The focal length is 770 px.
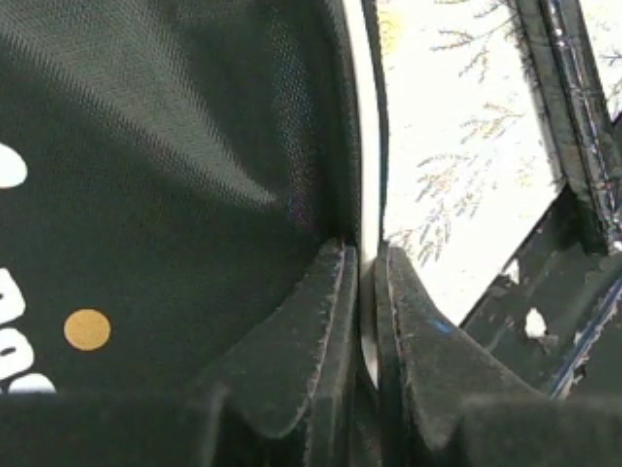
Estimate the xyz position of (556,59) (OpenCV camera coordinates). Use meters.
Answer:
(0.106, -0.075, 0.316)

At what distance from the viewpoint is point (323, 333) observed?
9.9cm

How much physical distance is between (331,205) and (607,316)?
26.2 centimetres

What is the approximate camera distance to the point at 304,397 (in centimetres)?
7.8

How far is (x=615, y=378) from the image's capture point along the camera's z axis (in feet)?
1.23

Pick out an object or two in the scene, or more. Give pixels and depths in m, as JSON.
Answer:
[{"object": "cover", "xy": [61, 6], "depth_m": 0.184}]

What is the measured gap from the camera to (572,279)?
0.35 metres

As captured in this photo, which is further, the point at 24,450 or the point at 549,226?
the point at 549,226

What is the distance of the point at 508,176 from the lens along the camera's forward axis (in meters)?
0.32

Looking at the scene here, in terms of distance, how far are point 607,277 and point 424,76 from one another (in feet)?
0.49

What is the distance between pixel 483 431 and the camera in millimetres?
38

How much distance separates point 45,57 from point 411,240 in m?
0.16

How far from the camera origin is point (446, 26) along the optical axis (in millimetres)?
299

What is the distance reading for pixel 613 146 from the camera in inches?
13.22

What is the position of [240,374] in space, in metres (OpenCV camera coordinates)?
(-0.008, 0.015, 0.086)

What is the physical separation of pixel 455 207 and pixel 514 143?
0.04m
